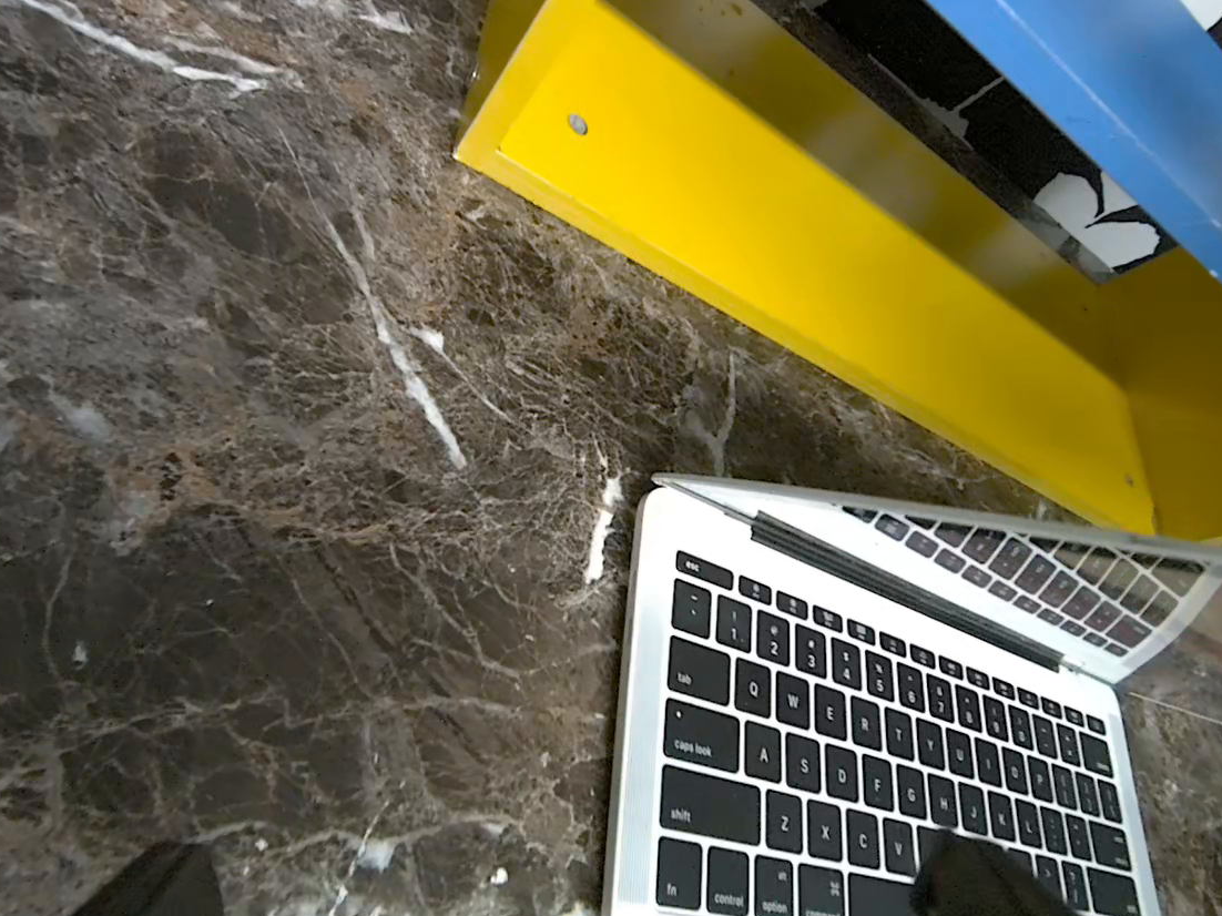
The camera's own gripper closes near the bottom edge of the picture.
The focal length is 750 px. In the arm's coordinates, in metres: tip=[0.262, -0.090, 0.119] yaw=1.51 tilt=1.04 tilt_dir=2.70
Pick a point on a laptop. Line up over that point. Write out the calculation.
Laptop: at (879, 657)
Spot straight below the gripper: (325, 861)
Offset right in the picture ≈ 0.206 m
Offset up in the picture ≈ 0.066 m
Picture right, in the arm's axes = (cos(yaw), sin(yaw)) = (cos(1.51), sin(1.51)) = (0.061, 0.998)
Picture up, in the arm's axes = (-sin(yaw), cos(yaw)) = (-0.998, 0.061)
Move = offset right × picture right + offset up × picture up = 0.206 × (0.061, 0.998) + 0.066 × (-0.998, 0.061) = (-0.053, 0.210) m
Target = tip + move = (0.262, -0.090) + (-0.053, 0.210) = (0.209, 0.120) m
Length of the move = √((-0.053)² + 0.210²) = 0.217 m
Lined up before the move (within 0.02 m)? 0.217 ≥ 0.02, so no
